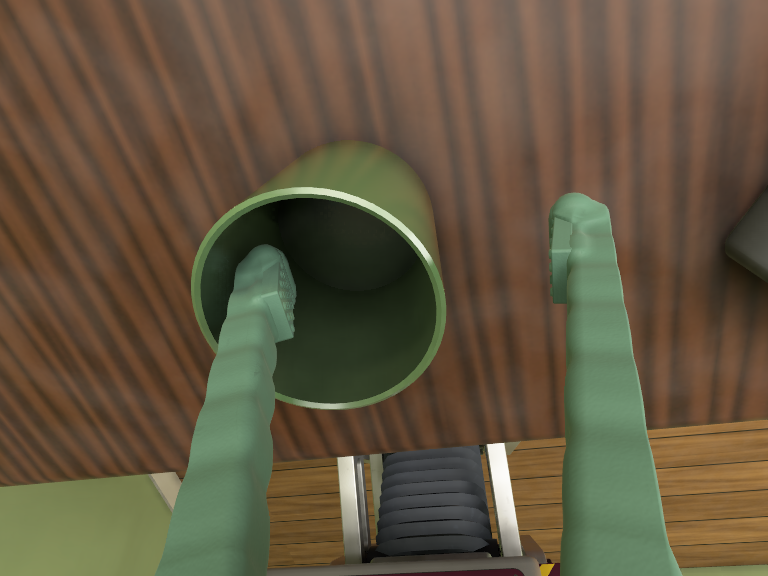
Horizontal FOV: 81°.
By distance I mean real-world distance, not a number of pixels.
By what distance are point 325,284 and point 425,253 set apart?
0.110m

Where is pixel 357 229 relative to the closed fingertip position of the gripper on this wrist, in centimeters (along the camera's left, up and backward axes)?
(2.5, 1.3, -4.5)

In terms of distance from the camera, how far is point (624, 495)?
6.1cm

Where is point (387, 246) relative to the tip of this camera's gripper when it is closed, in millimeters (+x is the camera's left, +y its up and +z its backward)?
(10, 6, -48)

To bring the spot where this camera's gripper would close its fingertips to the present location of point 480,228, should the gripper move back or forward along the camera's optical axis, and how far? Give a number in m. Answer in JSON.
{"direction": "forward", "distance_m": 0.047}

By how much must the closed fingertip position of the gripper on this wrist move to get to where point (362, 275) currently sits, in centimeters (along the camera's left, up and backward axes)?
(2.3, -0.8, -5.7)

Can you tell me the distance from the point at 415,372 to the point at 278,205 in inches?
4.35

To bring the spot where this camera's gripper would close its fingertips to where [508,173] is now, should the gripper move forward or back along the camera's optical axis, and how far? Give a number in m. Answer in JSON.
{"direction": "forward", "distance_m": 0.034}

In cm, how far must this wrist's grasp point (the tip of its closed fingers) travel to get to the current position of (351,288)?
6.9

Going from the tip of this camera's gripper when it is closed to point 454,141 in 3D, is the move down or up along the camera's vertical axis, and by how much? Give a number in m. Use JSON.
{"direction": "up", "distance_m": 0.051}

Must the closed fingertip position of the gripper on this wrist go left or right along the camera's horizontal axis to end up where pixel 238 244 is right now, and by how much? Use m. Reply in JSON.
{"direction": "left", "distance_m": 0.067}

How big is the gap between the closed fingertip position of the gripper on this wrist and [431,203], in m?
0.051

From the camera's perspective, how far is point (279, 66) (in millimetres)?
192

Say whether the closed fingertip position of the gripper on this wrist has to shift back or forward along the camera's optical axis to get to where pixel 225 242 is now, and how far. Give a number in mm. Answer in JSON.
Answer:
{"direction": "back", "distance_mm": 20}

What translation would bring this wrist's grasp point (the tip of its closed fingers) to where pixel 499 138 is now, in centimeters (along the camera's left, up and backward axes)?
(-3.9, 5.1, -2.7)

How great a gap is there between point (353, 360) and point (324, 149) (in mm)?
86

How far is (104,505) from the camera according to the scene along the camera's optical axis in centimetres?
135.1

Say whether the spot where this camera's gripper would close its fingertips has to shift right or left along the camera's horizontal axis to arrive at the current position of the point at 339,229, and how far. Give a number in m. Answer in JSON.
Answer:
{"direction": "left", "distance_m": 0.033}

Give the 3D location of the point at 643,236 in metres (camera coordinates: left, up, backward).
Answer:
(-0.124, 0.025, -0.215)

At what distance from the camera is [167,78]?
0.198 m
